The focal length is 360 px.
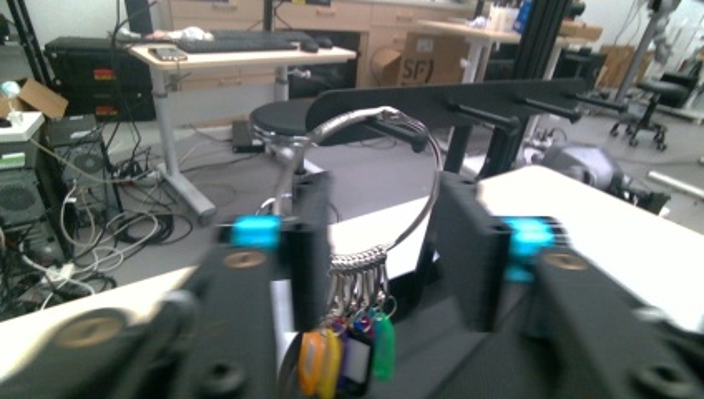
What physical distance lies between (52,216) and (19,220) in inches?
3.03

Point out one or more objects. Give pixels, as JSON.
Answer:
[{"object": "wire key ring", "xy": [357, 118]}]

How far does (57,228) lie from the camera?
115.9cm

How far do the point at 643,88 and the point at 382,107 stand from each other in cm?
376.5

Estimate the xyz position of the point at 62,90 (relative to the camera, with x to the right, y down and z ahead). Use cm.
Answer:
(-168.1, -62.3, 207.6)

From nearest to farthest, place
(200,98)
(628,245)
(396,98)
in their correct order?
1. (396,98)
2. (628,245)
3. (200,98)

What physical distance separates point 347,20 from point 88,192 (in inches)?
71.57

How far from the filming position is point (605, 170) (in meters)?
1.653

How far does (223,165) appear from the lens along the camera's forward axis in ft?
6.175

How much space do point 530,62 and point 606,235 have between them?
35.29 inches

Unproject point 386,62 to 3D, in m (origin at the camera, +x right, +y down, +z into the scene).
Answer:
(0.230, -0.881, 2.342)

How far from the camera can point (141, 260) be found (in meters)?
1.245

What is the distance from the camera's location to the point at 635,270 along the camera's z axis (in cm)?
38.9

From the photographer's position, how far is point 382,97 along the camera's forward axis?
6.91 inches

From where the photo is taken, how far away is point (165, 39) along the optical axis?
4.198 feet

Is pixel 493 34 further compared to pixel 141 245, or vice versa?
pixel 493 34

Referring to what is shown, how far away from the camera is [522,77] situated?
46.85 inches

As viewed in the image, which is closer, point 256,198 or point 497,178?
point 497,178
